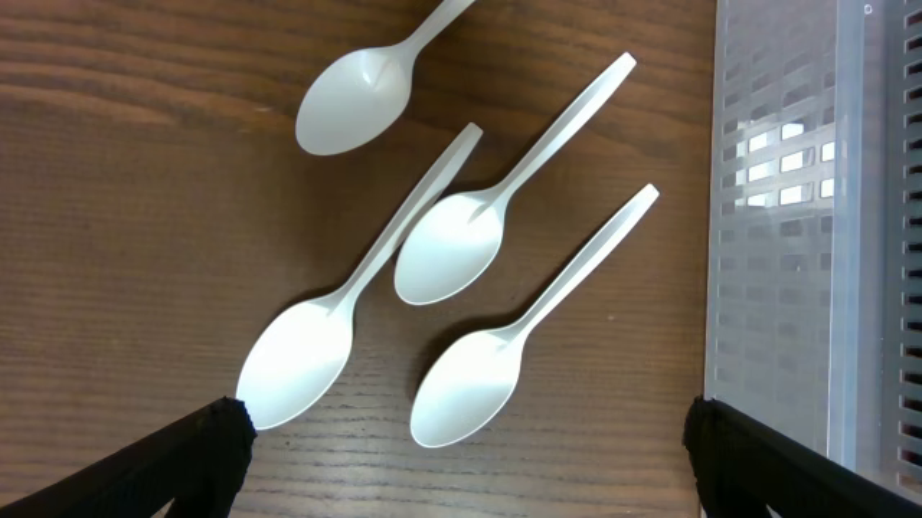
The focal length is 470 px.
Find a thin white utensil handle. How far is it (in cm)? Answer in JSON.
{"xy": [597, 249], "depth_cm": 23.2}
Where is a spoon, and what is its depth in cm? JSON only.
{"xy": [450, 251], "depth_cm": 21.1}
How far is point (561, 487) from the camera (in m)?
0.23
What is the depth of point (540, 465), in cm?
22.7
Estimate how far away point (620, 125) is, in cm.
23.6
